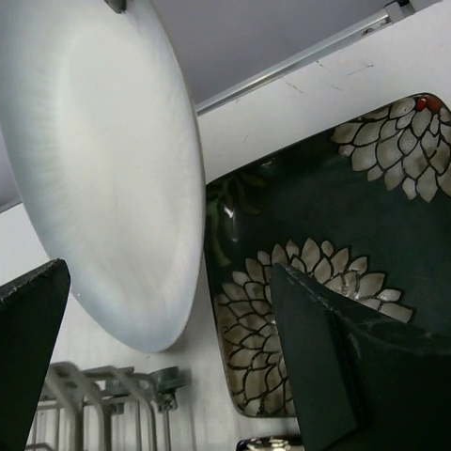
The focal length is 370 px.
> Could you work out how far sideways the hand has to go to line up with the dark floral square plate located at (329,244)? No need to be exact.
11 cm to the right.
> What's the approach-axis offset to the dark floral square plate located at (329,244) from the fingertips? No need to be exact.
Approximately 8 cm.
